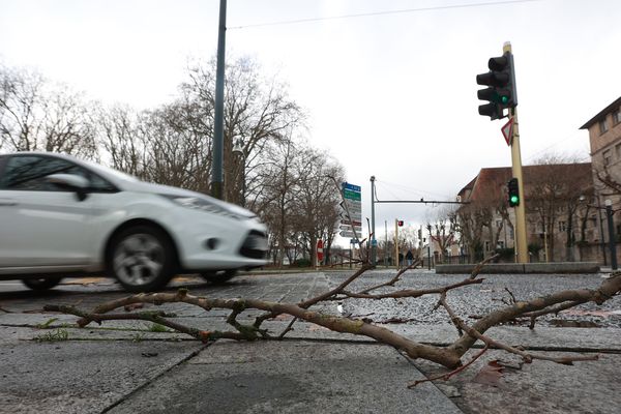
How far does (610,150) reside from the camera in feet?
126

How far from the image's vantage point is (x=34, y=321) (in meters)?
2.66

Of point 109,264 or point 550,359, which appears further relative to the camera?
point 109,264

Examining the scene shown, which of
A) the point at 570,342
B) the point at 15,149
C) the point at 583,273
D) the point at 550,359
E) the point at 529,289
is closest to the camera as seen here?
the point at 550,359

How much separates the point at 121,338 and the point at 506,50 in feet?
30.4

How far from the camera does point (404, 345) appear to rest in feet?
4.78

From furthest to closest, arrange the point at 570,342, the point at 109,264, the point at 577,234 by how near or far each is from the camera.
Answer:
the point at 577,234 > the point at 109,264 > the point at 570,342

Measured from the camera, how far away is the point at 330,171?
124 ft

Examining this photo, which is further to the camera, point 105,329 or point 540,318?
point 540,318

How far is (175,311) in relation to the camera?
312cm

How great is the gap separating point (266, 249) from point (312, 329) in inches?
124

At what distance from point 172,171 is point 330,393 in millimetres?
30759

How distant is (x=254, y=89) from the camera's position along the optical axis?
28.8 m

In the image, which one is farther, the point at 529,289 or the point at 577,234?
the point at 577,234

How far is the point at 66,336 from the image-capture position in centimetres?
209

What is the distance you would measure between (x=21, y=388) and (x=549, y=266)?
33.5ft

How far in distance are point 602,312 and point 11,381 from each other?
140 inches

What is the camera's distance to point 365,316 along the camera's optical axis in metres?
2.88

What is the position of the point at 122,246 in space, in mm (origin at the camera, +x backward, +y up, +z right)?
(-4141, -388, -1830)

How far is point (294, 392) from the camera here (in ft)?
4.16

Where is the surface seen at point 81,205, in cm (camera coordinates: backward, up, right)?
(-412, 2, -222)

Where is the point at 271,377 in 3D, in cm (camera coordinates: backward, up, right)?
(-143, -57, -13)

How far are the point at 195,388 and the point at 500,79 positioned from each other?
358 inches
